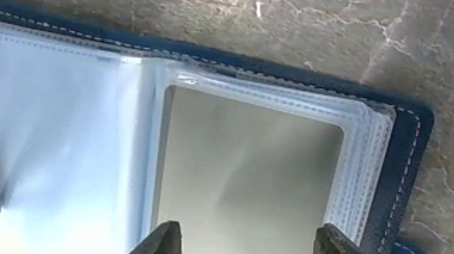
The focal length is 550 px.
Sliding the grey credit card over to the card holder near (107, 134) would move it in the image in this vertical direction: up.
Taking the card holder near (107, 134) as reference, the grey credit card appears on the right side in the photo.
